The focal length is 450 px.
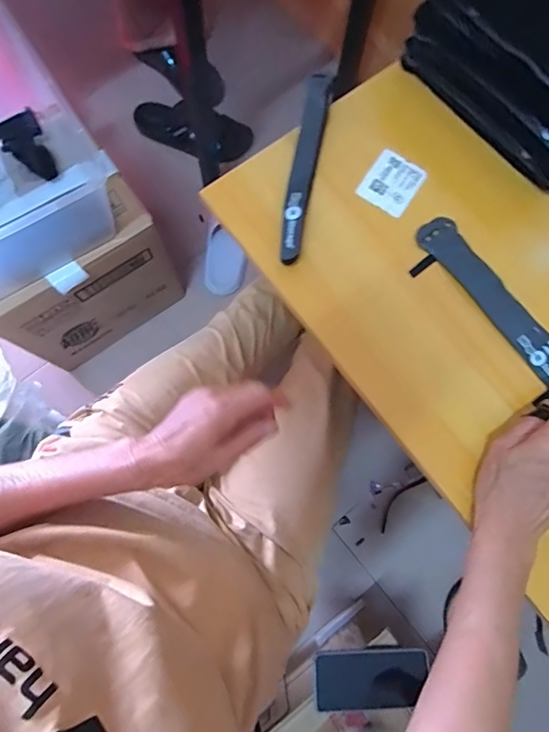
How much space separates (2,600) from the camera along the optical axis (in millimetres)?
230

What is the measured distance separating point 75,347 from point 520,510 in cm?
75.3

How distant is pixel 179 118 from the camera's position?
1024 millimetres

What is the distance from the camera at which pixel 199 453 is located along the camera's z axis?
35.0cm

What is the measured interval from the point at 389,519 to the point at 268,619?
52.0cm

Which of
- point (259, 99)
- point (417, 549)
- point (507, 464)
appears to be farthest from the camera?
point (259, 99)

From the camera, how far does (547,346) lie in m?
0.41

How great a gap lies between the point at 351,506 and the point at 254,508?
442 mm

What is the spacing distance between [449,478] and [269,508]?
0.18 meters

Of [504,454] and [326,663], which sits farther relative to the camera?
[326,663]

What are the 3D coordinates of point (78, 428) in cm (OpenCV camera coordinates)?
(-21.0, 6.8, 48.0)

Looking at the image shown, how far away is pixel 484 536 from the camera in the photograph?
0.34 metres

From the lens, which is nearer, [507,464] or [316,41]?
[507,464]

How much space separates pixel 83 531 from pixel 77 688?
13.3 centimetres

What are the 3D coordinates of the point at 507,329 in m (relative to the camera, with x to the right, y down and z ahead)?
(0.212, -0.032, 0.411)

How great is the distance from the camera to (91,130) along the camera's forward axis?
1035 millimetres

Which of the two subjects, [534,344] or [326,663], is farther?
[326,663]

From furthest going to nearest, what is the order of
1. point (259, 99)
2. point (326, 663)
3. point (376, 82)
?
point (259, 99) > point (326, 663) > point (376, 82)

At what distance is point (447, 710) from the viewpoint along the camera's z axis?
0.29 meters

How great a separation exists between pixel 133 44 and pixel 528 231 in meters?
0.94

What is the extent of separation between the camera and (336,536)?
2.788 feet

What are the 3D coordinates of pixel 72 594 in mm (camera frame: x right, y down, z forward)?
(-121, 137, 264)

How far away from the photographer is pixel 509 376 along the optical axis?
1.333 ft
